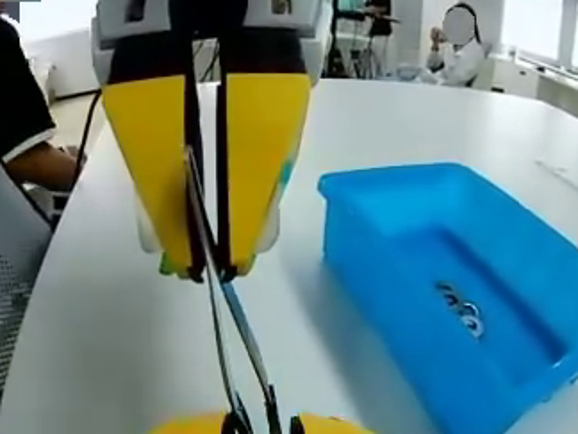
depth of the container located at <396, 334>
167 mm
The point at <34, 225> nearer to the lens than the point at <302, 179>?
yep
Which is at less depth: the point at <489, 427> or the point at <366, 243>?
the point at <489, 427>
Let me know the depth of the point at <234, 347>.
176 mm
how far away is the point at <543, 113> from the camera in this shot
785 mm
What's the range from the camera to the point at <520, 4>?
3669 mm
How far is the point at <234, 347> located from the container located at <396, 334>?
79 mm
